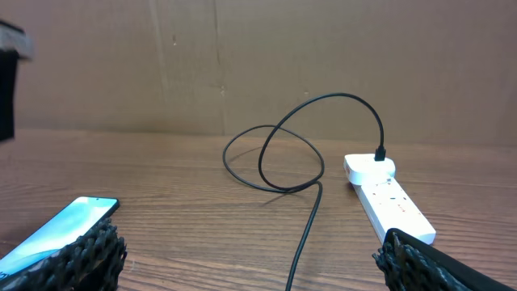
[INFO] the phone offset left or right: 25.1 cm to the left.
